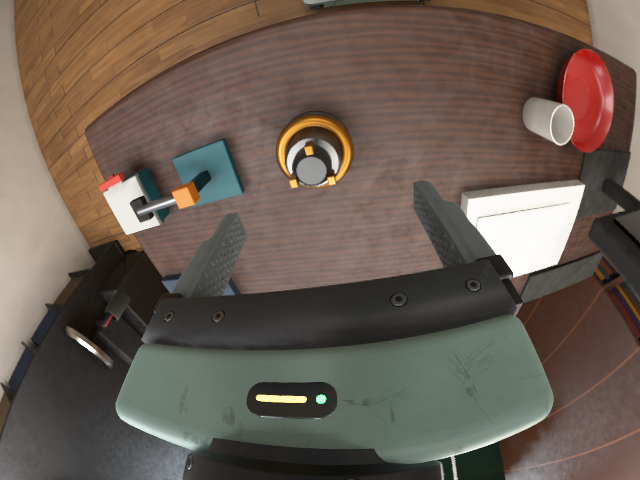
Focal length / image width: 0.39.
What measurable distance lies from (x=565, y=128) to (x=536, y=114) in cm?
8.4

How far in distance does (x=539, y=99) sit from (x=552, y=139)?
0.095m

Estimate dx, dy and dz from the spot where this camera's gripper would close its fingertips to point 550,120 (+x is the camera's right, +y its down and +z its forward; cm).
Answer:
(42.7, -20.4, 12.7)

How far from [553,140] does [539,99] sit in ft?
0.318

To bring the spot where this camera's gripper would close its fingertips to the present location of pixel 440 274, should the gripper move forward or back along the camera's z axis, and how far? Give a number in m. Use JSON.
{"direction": "back", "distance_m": 0.090}

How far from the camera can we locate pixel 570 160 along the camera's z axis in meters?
0.395

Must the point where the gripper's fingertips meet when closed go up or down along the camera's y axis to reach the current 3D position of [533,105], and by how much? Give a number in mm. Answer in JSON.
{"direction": "up", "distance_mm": 256}

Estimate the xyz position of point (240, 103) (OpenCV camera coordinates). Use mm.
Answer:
(-147, -252, 393)

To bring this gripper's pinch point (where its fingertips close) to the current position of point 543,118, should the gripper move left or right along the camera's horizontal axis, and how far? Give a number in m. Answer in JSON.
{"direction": "right", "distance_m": 0.428}

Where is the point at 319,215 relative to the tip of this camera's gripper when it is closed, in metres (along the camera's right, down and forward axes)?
(-0.004, -0.034, 0.383)

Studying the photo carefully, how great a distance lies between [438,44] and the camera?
30.9 cm

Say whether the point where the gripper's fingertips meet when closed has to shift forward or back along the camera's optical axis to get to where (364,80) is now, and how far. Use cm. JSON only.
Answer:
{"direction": "forward", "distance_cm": 21.5}

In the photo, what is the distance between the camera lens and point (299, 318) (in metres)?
0.060

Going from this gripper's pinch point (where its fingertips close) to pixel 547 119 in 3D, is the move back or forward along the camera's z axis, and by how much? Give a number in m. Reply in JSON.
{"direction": "forward", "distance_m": 0.134}

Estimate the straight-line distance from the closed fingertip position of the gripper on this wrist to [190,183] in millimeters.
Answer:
327

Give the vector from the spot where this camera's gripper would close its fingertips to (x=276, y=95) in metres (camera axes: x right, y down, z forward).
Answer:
(-0.081, -0.239, 0.235)

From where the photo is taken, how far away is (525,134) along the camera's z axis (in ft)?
1.262

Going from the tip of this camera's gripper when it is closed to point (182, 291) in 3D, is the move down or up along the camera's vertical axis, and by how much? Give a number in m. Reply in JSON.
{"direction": "down", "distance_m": 0.042}

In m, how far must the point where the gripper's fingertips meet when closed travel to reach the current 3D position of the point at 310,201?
0.369

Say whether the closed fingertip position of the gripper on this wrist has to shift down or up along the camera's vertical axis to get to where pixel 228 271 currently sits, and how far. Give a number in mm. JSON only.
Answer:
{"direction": "down", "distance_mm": 36}
